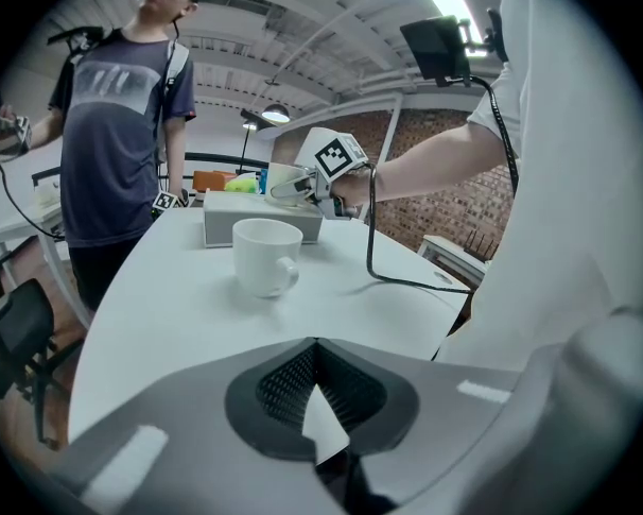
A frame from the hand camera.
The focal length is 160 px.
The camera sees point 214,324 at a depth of 0.4 feet.
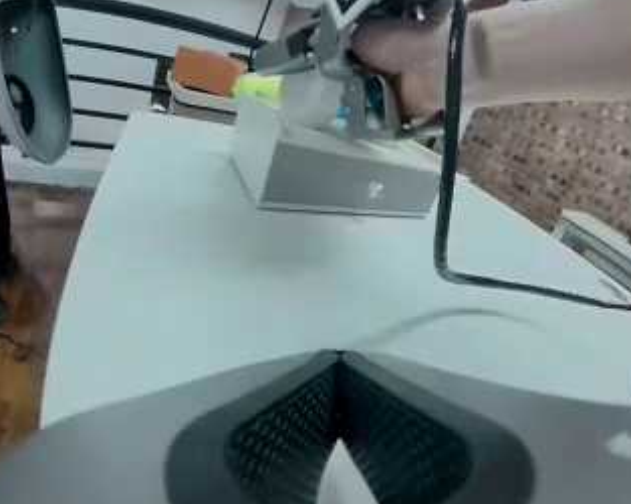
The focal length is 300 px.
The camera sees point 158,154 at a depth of 1.0 feet.
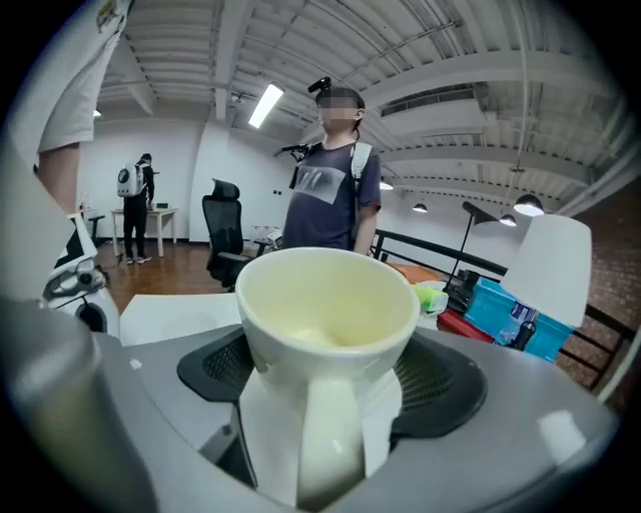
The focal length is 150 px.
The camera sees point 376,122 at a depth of 7.7 feet.
